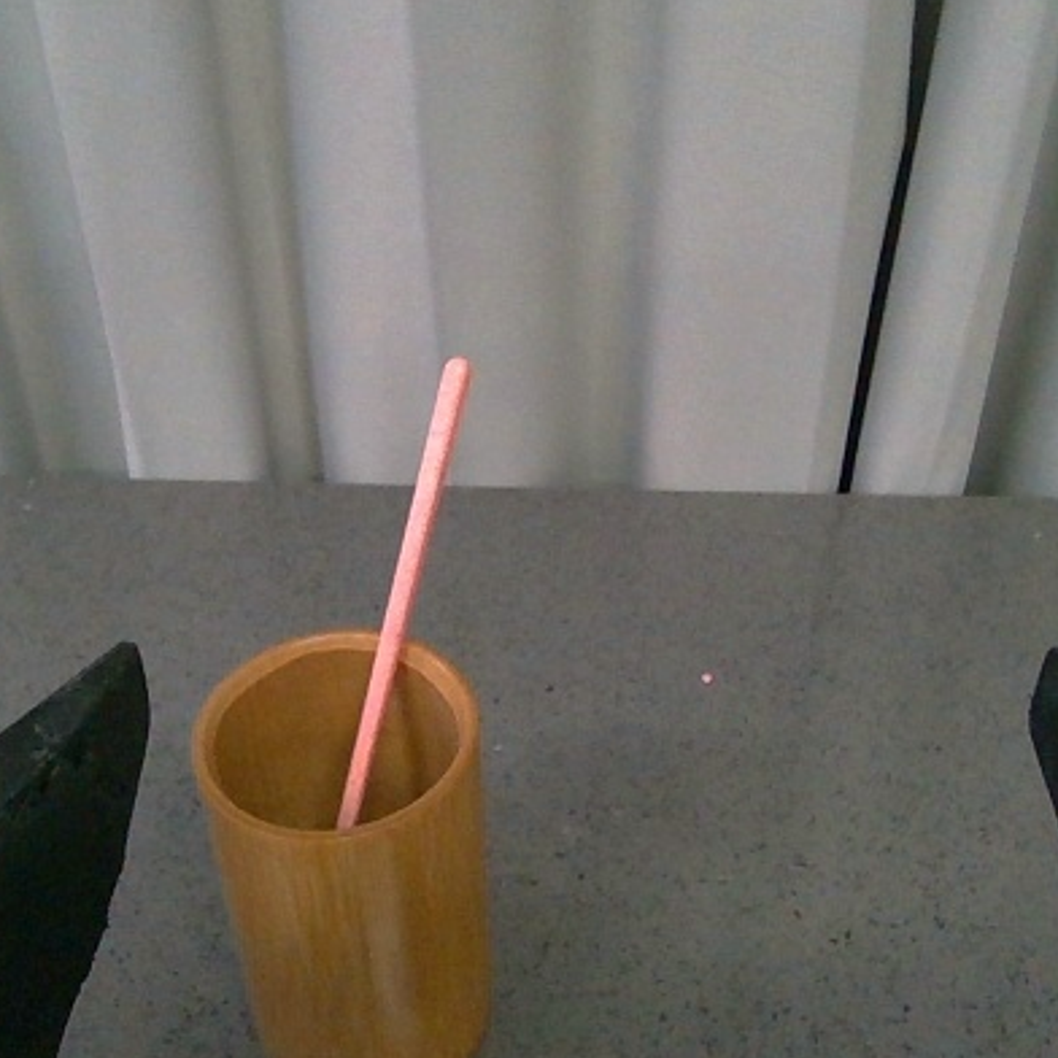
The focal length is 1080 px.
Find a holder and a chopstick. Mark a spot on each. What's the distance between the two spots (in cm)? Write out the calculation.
Holder: pixel (341, 881), depth ≈ 27.4 cm
Chopstick: pixel (406, 587), depth ≈ 32.4 cm
Offset across the image ≈ 7.0 cm
Depth offset = 32.4 − 27.4 = 5.0 cm
Straight-line distance = √(offset across the image² + depth offset²) = √(7.0² + 5.0²) = 8.6 cm
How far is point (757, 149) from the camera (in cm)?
54.2
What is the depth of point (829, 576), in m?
0.575
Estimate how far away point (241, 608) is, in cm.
56.1
